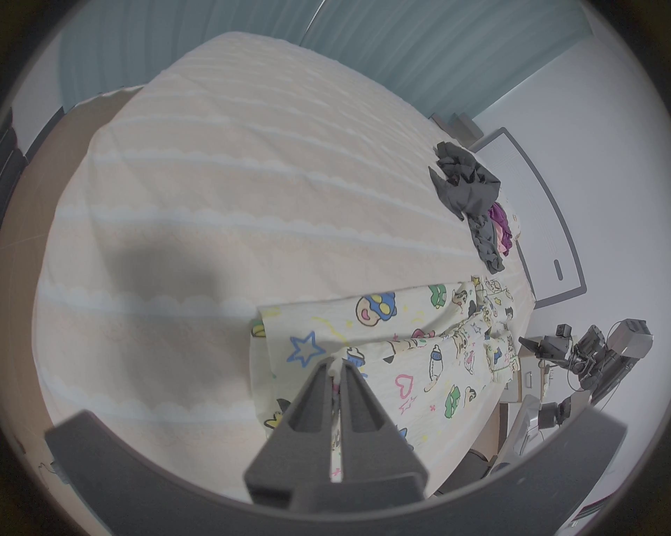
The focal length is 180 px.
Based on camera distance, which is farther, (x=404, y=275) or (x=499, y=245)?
(x=499, y=245)

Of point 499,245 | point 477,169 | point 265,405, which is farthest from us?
point 499,245

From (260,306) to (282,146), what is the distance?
0.649 ft

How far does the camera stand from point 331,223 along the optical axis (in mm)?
195

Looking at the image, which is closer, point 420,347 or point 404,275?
point 420,347

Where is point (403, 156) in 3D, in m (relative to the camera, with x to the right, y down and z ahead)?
(0.162, -0.265, 0.372)

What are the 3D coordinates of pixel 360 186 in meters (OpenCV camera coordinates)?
(0.037, -0.117, 0.244)

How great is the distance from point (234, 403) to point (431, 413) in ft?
0.676

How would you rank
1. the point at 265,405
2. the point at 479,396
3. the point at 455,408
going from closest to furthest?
the point at 265,405
the point at 455,408
the point at 479,396

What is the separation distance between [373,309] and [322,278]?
0.182ft

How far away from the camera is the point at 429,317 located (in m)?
0.216

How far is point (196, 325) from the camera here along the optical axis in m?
0.107

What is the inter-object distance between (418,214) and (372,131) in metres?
0.226

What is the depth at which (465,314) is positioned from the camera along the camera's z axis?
10.16 inches

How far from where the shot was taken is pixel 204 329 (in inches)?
4.31

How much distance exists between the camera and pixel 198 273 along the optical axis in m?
0.119

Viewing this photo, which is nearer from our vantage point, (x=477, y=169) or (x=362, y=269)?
(x=362, y=269)

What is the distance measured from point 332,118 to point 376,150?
0.347 feet

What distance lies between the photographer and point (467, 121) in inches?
46.51

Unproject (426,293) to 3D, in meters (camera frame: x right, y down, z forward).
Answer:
(0.120, 0.033, 0.219)

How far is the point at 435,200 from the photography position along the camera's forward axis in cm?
37.0

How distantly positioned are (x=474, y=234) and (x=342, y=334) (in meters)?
0.519

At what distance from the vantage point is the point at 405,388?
133mm
